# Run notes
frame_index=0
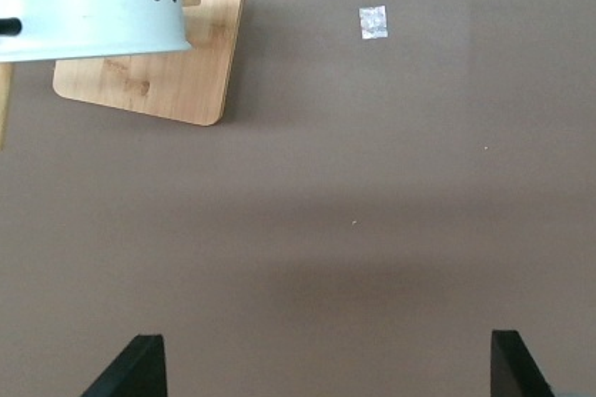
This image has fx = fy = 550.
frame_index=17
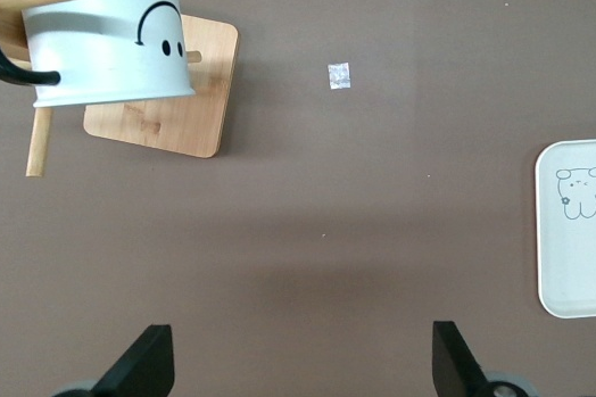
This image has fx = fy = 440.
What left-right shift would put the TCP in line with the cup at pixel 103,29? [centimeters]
11.5 to the left
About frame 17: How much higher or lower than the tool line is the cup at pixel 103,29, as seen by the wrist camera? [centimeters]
13.0 up
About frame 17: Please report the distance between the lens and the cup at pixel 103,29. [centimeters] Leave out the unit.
24.0
